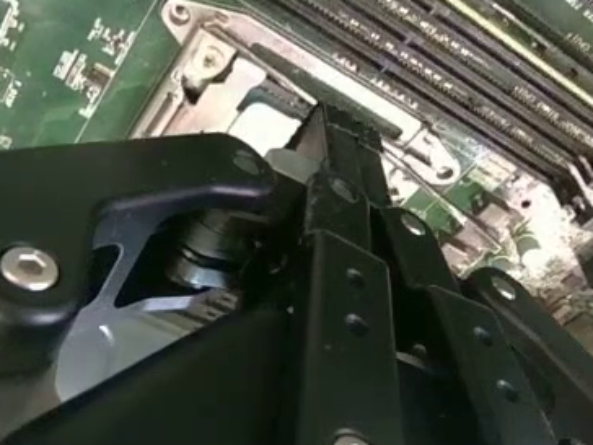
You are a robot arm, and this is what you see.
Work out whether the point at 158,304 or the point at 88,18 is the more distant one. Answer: the point at 88,18
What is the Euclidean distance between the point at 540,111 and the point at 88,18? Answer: approximately 13.3 cm
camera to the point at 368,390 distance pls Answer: approximately 7.7 cm
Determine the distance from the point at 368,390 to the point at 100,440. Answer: approximately 3.1 cm
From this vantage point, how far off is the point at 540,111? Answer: approximately 19.1 cm
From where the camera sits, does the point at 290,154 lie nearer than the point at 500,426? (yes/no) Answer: no
